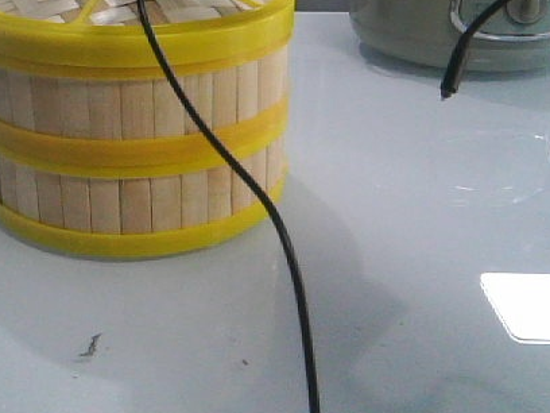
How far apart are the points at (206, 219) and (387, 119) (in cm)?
27.0
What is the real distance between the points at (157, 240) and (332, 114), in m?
0.280
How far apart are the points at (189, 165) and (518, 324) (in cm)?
19.5
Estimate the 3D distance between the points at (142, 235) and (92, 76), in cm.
10.1
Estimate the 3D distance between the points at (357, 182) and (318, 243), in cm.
9.3
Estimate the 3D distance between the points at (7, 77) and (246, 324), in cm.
19.1
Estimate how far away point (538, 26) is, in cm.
63.4
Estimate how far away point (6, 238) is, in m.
0.427
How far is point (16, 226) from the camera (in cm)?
41.7
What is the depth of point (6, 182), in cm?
41.7
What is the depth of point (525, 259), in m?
0.401
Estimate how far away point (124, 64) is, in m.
0.353
